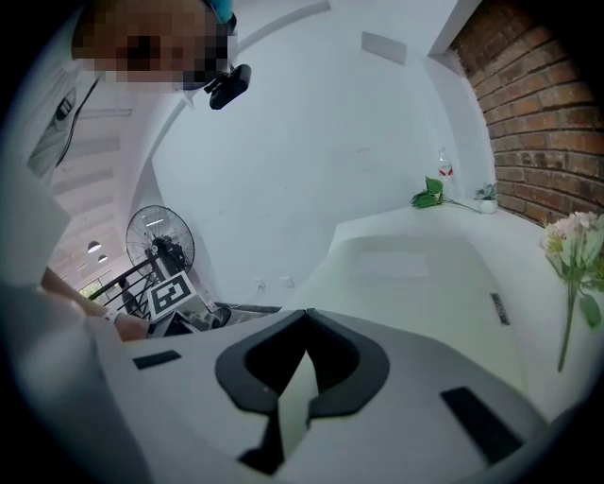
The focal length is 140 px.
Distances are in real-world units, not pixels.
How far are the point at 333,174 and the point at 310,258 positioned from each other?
0.53 meters

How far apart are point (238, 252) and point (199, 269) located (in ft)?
2.56

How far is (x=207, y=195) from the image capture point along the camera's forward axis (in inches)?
39.24

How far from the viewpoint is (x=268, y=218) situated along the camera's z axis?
908mm

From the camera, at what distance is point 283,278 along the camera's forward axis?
1068 millimetres

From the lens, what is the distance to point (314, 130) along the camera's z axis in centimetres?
63.1

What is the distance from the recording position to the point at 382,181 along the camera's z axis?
0.63 metres

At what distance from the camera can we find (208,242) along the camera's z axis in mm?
1197

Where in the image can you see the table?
[528,360]

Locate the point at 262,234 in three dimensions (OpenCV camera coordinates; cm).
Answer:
(-28.1, -3.6, 97.1)

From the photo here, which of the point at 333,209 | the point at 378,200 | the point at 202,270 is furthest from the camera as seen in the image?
the point at 202,270

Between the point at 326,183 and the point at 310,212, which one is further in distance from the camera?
the point at 310,212

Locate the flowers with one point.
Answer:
(576,247)

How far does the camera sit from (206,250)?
1.25m

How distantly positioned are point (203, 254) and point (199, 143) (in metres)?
1.04

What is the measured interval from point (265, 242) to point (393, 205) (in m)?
0.82

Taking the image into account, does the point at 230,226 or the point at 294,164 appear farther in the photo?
the point at 230,226

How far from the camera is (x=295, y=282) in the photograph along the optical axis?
3.430ft

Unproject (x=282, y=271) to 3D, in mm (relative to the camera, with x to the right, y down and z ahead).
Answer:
(-154, 236, 1045)
